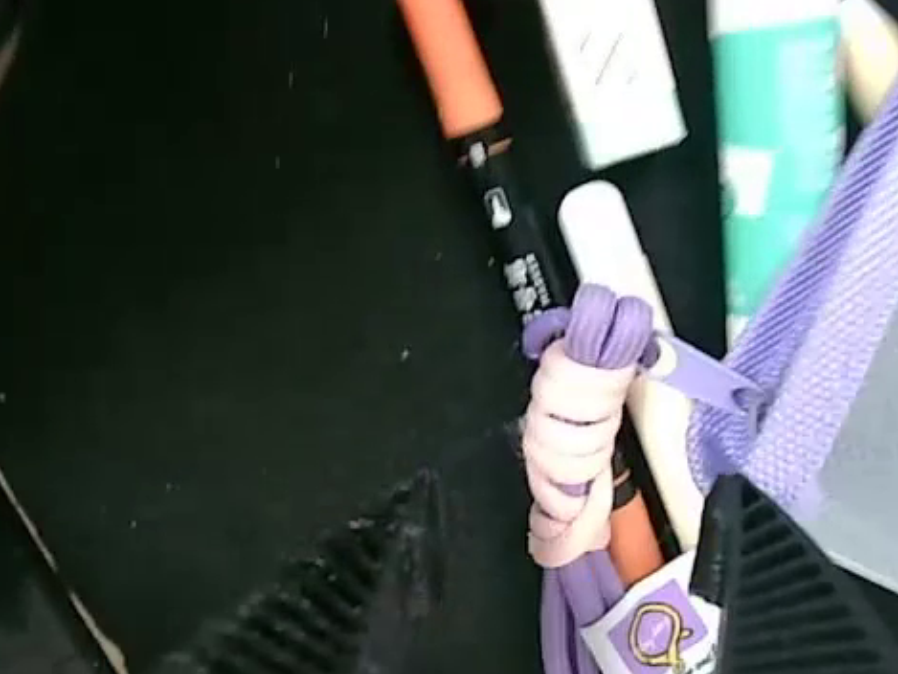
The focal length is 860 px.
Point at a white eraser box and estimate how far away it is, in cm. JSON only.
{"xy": [604, 37], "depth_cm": 13.5}
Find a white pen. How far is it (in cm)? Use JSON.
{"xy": [609, 247], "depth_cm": 15.0}
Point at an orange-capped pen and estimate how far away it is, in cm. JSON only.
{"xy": [468, 100], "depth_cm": 14.0}
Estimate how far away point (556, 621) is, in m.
0.169
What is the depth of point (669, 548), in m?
0.164
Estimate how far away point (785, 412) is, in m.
0.134
